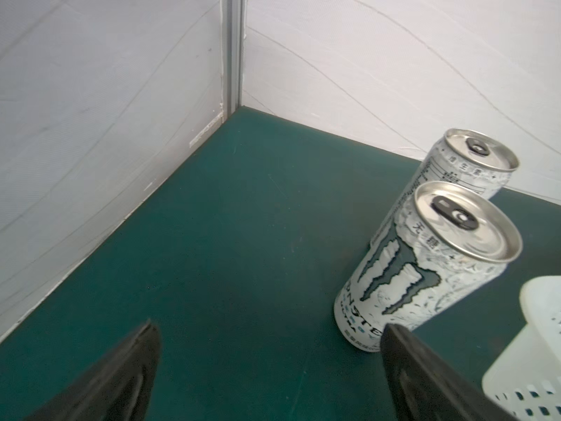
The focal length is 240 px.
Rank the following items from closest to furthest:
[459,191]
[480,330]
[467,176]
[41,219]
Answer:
[459,191] < [467,176] < [41,219] < [480,330]

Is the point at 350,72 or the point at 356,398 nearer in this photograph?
the point at 356,398

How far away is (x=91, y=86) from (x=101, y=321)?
20.6 cm

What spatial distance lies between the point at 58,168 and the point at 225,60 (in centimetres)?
32.0

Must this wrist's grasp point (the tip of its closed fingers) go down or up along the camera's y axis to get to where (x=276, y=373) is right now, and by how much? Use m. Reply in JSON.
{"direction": "down", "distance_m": 0.076}

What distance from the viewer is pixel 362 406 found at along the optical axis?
19.1 centimetres

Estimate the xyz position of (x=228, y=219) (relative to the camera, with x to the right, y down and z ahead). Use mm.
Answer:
(-66, 10, 289)

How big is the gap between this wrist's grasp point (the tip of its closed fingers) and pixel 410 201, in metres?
0.10

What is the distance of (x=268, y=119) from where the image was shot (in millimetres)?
459

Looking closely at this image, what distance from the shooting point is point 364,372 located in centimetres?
20.7

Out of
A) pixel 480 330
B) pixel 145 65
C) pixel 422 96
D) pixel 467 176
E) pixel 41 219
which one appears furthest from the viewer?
pixel 422 96

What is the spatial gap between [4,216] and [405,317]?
31.9 centimetres

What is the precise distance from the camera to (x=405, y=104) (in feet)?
1.32

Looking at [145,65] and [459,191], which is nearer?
[459,191]

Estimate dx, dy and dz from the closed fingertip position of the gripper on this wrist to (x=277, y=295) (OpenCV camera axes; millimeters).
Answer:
(0, 32, 140)

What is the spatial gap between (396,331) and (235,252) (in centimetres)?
19.3

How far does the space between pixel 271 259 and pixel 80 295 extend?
0.591 feet

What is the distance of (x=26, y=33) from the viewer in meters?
0.16

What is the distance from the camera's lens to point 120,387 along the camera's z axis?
74 mm

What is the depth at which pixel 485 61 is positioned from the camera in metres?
0.34

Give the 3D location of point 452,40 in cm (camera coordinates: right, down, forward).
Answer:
(24.1, -22.4, 33.5)

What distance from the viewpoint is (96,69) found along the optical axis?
21.9 centimetres

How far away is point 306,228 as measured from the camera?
29.8cm

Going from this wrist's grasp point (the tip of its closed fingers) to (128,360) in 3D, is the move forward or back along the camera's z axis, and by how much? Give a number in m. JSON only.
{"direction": "back", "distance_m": 0.019}

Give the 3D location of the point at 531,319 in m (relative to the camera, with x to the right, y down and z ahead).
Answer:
(0.146, 0.060, 0.145)

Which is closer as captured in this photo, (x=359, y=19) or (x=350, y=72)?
(x=359, y=19)

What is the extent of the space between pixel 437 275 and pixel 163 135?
356mm
